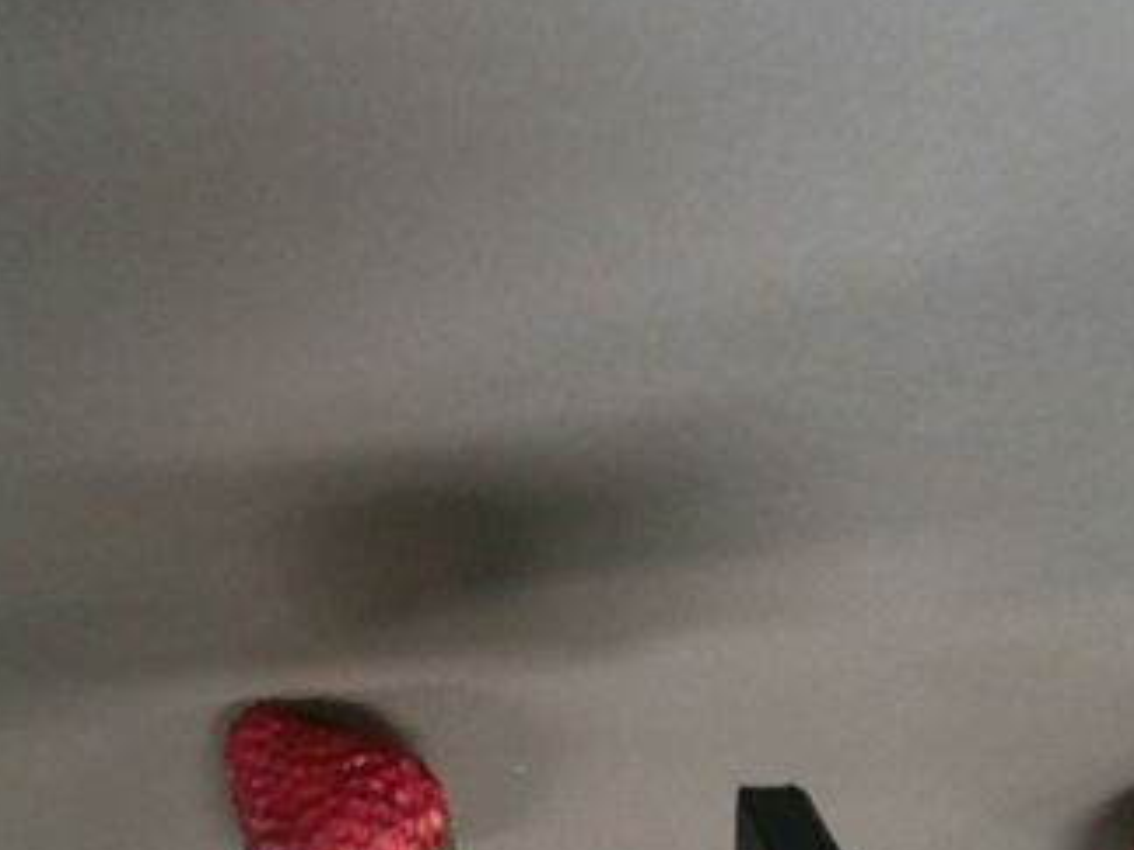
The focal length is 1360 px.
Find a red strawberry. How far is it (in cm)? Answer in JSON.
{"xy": [344, 820], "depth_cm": 18.8}
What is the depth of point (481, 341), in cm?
17.7
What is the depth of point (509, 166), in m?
0.166
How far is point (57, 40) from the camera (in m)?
0.158
